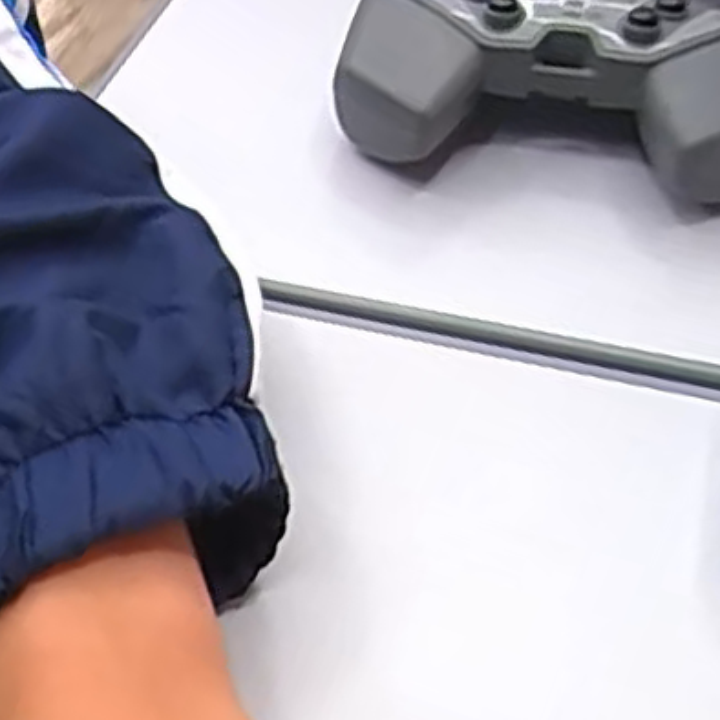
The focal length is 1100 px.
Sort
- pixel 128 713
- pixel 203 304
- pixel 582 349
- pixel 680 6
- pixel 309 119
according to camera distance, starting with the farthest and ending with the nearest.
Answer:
pixel 309 119
pixel 680 6
pixel 582 349
pixel 203 304
pixel 128 713

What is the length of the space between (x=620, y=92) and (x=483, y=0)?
0.175ft

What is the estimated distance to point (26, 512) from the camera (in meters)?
0.215

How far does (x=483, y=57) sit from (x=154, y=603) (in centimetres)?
22.0

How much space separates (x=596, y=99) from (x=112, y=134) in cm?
15.9

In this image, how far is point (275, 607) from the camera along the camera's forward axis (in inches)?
10.21

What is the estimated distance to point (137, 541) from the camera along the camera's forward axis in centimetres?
22.3

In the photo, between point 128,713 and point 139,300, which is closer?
point 128,713

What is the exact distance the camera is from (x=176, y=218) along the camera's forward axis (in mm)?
277

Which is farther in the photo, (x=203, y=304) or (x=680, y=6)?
(x=680, y=6)

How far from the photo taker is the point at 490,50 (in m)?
0.360

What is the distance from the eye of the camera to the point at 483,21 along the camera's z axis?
36.2cm

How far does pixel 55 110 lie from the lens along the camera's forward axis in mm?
291

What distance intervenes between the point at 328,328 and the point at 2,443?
12.4 centimetres

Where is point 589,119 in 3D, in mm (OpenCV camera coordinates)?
(75, -79, 373)

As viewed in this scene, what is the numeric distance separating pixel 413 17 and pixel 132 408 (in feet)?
0.636

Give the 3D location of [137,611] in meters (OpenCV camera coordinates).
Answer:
(-0.044, 0.050, 0.215)

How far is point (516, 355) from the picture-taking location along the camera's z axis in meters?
0.319

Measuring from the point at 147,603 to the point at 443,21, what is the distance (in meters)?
0.227

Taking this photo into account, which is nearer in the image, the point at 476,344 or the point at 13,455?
the point at 13,455

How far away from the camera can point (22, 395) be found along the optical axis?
0.754 ft

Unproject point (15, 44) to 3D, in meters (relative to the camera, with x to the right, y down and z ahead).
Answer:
(-0.093, -0.085, 0.293)

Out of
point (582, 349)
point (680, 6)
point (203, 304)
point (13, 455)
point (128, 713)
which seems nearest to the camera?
point (128, 713)
